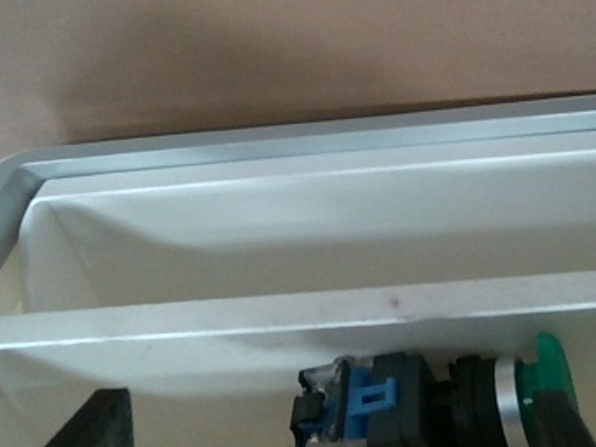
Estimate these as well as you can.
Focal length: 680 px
Prompt: Camera-to-drawer at (387, 323) range? In centimeters, please. No need to be exact.
Response: 18

Prompt: Camera-to-green-capped push button at (413, 437) range? In centimeters, please. No need to be exact.
Response: 18

Prompt: Camera-to-spot at pixel (278, 313) range? In centimeters, please. No need to be exact.
Response: 19

Prompt: Camera-to-spot at pixel (88, 259) range? In centimeters, please. No need to be exact.
Response: 27

Prompt: Camera-to-spot at pixel (310, 81) range? In centimeters, please. No need to be exact.
Response: 24

